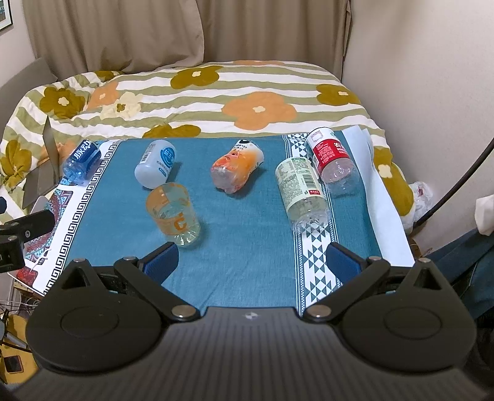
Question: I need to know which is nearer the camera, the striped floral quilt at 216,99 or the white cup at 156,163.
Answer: the white cup

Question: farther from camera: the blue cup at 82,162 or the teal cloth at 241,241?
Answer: the blue cup

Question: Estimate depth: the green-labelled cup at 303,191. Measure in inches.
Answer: about 12.2 inches

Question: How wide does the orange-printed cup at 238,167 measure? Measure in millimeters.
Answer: about 52 millimeters

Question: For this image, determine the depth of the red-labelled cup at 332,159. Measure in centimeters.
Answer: about 35.7 centimeters

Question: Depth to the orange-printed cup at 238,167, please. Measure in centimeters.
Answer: about 35.3 centimeters

